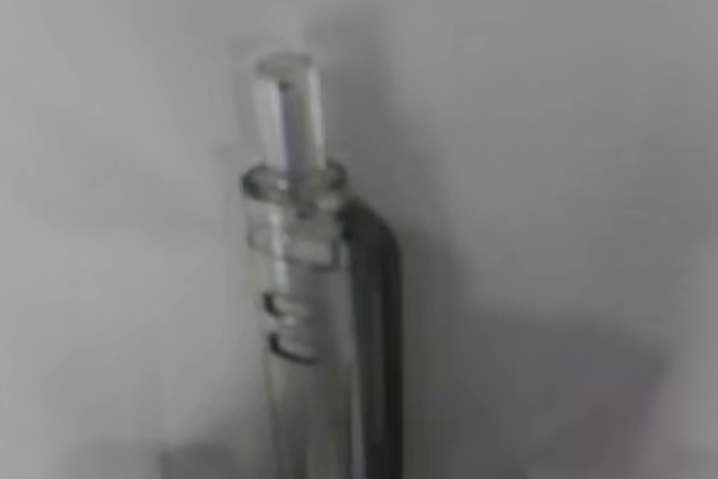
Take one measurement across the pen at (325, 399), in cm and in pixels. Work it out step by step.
True span ≈ 1.6 cm
Opposite edges: (267, 407), (401, 390)
Span in the image = √((401 - 267)² + (407 - 390)²) = 135 px
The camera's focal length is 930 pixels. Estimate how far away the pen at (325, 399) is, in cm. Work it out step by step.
Distance = focal length × true span / span in the image = 930 × 1.6 / 135 = 11.0 cm
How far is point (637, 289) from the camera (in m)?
0.104
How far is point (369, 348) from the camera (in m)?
0.102
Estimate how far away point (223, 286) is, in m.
0.107
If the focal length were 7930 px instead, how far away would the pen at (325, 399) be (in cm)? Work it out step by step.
Distance = focal length × true span / span in the image = 7930 × 1.6 / 135 = 94.0 cm
